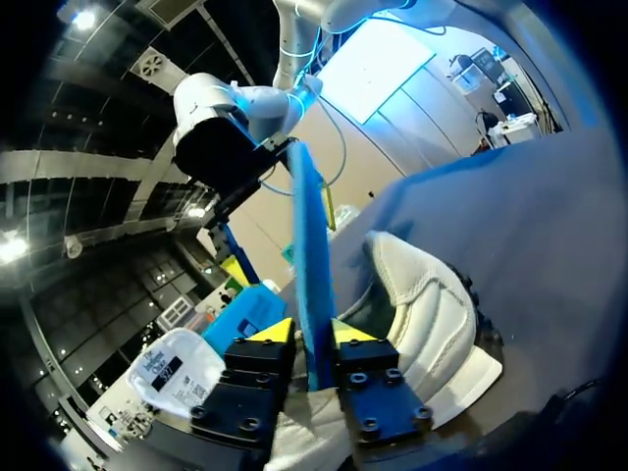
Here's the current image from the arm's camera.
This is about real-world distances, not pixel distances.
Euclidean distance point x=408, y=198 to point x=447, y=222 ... 26.5 cm.
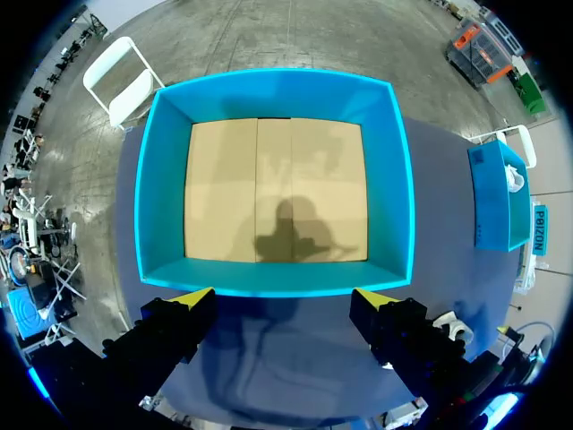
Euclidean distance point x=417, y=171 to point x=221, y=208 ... 43.0 cm.
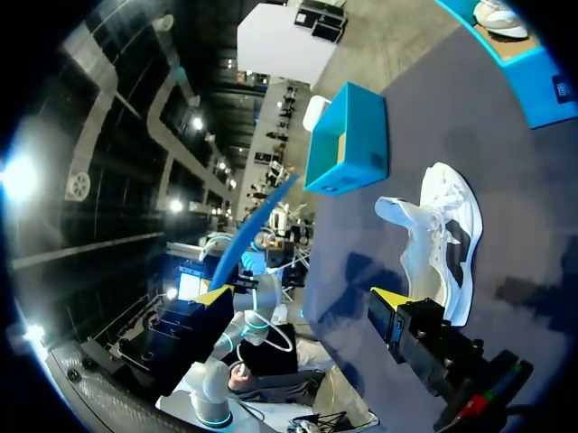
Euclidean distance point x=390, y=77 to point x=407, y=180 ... 203.9 cm.
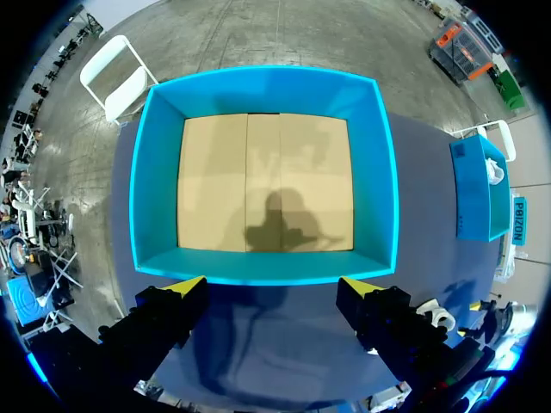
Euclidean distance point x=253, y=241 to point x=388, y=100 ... 162.1 cm.
